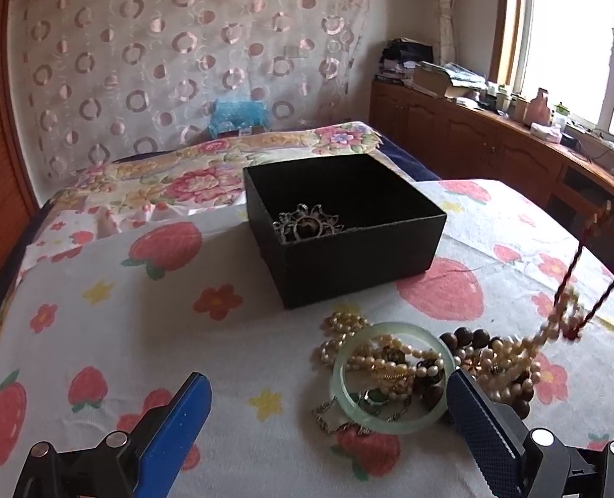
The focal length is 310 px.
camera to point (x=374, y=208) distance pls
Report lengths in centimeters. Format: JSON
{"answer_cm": 30.2}
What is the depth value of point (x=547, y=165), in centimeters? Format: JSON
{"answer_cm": 98.8}
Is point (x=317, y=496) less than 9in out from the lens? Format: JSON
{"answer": true}
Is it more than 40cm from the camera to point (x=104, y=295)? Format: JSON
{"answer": false}
